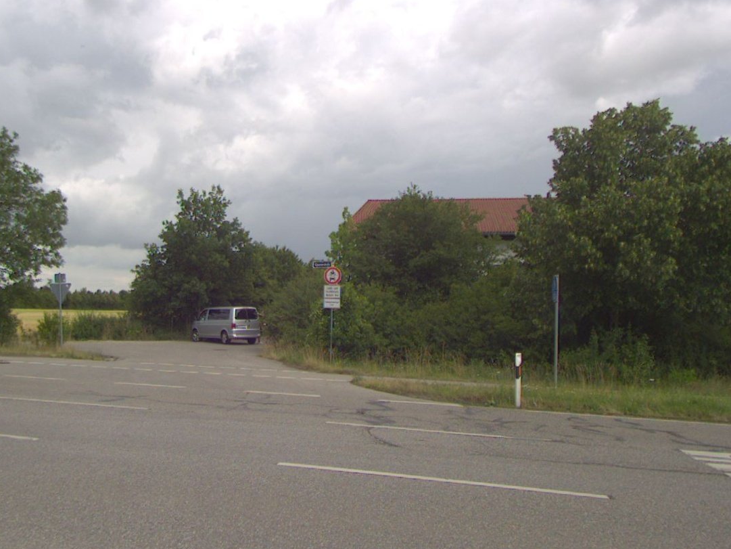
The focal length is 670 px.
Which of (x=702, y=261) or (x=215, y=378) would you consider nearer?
(x=215, y=378)

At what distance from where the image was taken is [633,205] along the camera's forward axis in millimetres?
19891

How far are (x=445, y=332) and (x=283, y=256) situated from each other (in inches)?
1614

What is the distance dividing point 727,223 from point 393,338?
10893 millimetres

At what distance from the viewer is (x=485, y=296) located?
82.8 ft

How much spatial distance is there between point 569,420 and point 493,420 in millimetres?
1184

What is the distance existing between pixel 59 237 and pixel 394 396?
18.6m

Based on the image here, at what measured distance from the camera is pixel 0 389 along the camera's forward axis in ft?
35.1

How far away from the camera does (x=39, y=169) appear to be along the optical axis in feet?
88.7

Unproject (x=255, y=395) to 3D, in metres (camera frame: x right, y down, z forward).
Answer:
(-2.00, 2.12, 11.93)

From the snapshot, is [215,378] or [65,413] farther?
[215,378]

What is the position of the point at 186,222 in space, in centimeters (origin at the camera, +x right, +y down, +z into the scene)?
(-1052, -296, 3830)

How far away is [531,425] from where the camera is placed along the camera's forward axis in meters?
10.3

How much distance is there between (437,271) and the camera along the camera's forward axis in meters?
28.6

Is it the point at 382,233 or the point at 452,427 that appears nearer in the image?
the point at 452,427

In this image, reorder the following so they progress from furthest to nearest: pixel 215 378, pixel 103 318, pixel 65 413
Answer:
pixel 103 318 → pixel 215 378 → pixel 65 413

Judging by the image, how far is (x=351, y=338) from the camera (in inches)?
909

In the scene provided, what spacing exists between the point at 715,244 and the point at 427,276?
1135 centimetres

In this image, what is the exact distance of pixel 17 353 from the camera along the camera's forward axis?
19.8m

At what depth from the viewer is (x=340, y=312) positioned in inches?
930

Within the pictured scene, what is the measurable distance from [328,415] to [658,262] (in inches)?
514

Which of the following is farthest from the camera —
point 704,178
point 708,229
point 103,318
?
point 103,318

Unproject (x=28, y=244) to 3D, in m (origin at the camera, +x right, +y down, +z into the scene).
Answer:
(-13.76, -1.20, 25.52)
